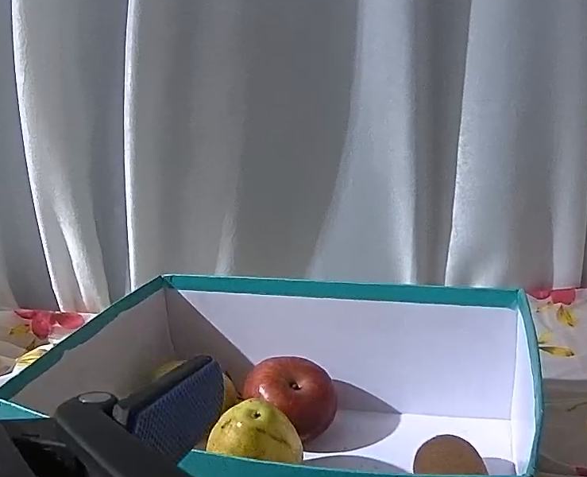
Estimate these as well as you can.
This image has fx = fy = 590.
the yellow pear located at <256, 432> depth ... 0.331 meters
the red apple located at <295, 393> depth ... 0.404 meters
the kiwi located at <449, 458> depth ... 0.334 meters
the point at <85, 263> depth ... 0.624 meters
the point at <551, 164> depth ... 0.563 meters
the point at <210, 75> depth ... 0.563 meters
